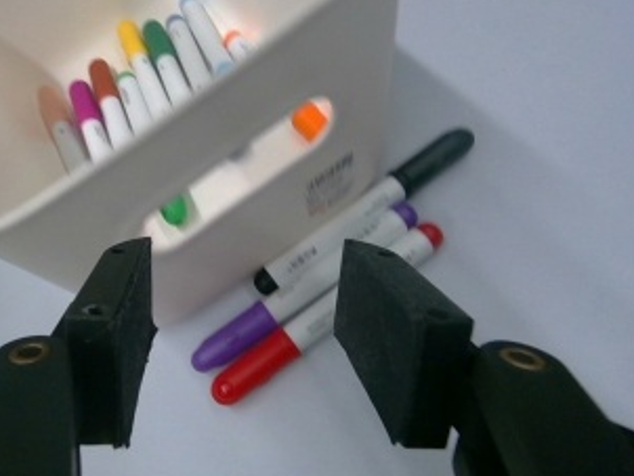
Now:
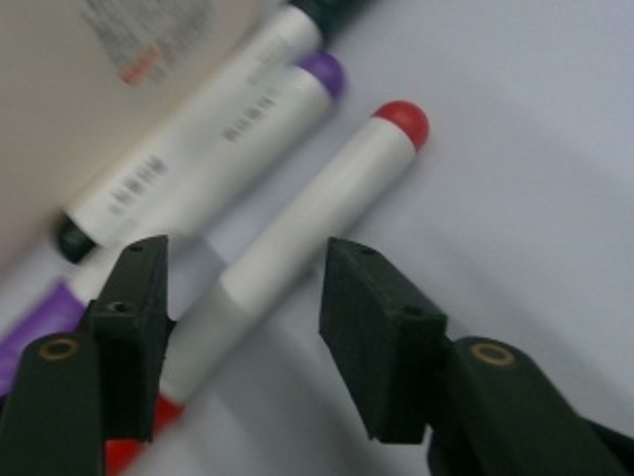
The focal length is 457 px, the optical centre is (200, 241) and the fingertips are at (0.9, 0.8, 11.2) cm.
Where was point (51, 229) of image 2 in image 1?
[254, 275]
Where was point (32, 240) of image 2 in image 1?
[243, 279]
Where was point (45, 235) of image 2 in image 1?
[248, 277]
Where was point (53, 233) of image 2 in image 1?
[254, 277]
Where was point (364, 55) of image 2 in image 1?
[428, 205]
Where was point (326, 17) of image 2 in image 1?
[409, 185]
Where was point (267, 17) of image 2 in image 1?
[378, 181]
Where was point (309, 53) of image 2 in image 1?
[398, 202]
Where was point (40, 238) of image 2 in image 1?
[246, 278]
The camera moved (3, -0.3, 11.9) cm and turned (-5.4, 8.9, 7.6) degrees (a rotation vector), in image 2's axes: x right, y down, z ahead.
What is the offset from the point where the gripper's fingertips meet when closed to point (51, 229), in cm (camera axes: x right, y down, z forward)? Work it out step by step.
In image 1: (254, 275)
Lens distortion: small
Without the rotation = (254, 275) rotated by (5.4, -8.9, -7.6) degrees = (184, 229)
Disparity in x = 184 - 51 = 133 px
Pixels from centre = 184 - 200 = -16 px
Depth = (focal length × move right - pixels from centre × move ahead) / disparity = (457 × 3 - (-16) × 11.9) / 133 = (1371 - (-190.4)) / 133 = 1561.4 / 133 = 11.7 cm
Right of the camera = (x - centre x) × depth / focal length = (51 - 200) × 11.7 / 457 = -3.8 cm
Down from the camera = (y - centre y) × depth / focal length = (229 - 241) × 11.7 / 457 = -0.3 cm
From the fingertips = (right, down, depth) - fingertips = (-3.8, -0.3, 11.7) - (0.9, 0.8, 11.2) = (-4.7, -1.1, 0.5) cm
Would closing now pinch that exact spot? maybe
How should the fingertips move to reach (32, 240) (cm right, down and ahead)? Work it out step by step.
In image 1: (243, 279)
Lens distortion: small
Without the rotation = (243, 279) rotated by (5.4, -8.9, -7.6) degrees = (174, 235)
Disparity in x = 174 - 32 = 142 px
Pixels from centre = 174 - 200 = -26 px
Depth = (focal length × move right - pixels from centre × move ahead) / disparity = (457 × 3 - (-26) × 11.9) / 142 = (1371 - (-309.4)) / 142 = 1680.4 / 142 = 11.8 cm
Right of the camera = (x - centre x) × depth / focal length = (32 - 200) × 11.8 / 457 = -4.3 cm
Down from the camera = (y - centre y) × depth / focal length = (240 - 241) × 11.8 / 457 = 0.0 cm
From the fingertips = (right, down, depth) - fingertips = (-4.3, 0.0, 11.8) - (0.9, 0.8, 11.2) = (-5.2, -0.8, 0.6) cm
Would closing now pinch that exact spot? no
